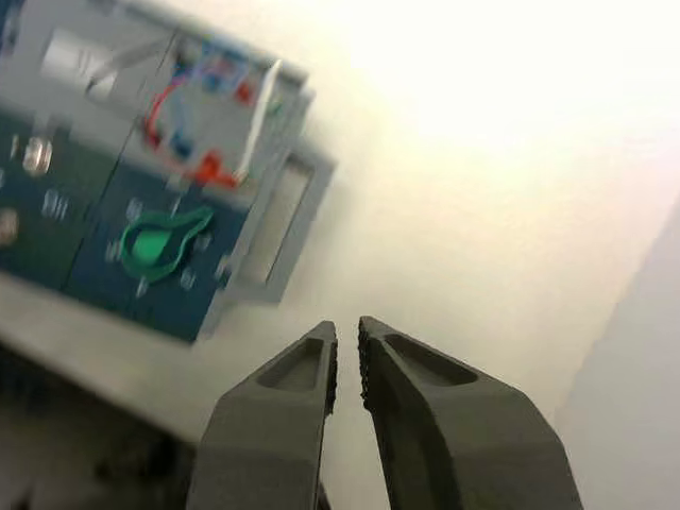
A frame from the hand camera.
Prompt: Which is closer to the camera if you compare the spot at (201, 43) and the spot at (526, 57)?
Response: The spot at (201, 43)

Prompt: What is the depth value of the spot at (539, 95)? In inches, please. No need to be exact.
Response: Approx. 19 inches

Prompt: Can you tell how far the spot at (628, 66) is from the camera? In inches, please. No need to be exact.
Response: Approx. 20 inches

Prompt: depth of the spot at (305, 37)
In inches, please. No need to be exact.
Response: Approx. 17 inches

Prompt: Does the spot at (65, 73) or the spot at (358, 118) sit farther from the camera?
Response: The spot at (358, 118)

